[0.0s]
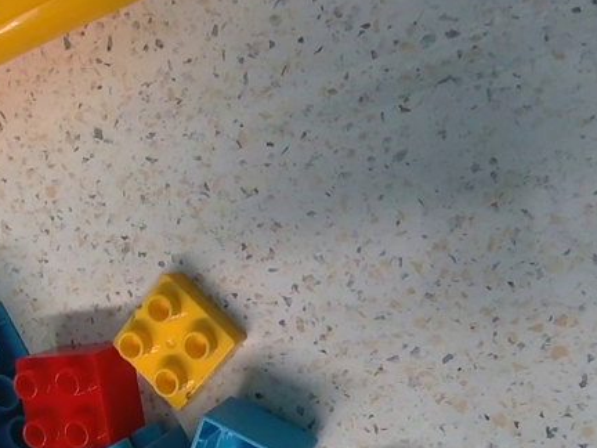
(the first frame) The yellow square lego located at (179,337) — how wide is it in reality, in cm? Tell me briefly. Somewhere near 3.0 cm.
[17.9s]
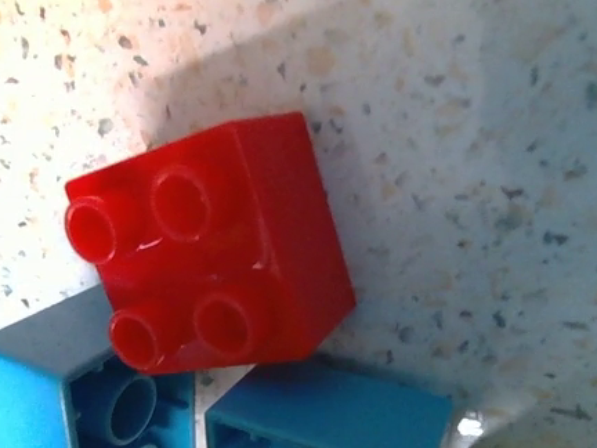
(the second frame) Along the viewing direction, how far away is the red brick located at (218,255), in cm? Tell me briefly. About 7.0 cm from the camera.
